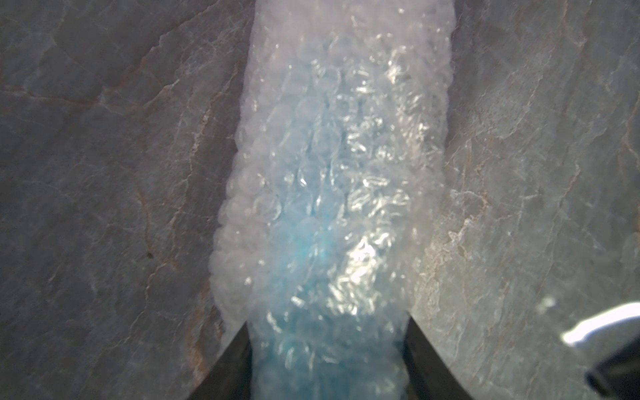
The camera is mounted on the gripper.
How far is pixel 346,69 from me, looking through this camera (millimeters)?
Maybe 63 mm.
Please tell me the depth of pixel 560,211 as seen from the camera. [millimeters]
Around 154 mm.
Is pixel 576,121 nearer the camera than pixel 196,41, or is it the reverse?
Should be pixel 196,41.
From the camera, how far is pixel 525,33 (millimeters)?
Depth: 161 mm.
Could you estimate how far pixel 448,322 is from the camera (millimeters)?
Around 136 mm.
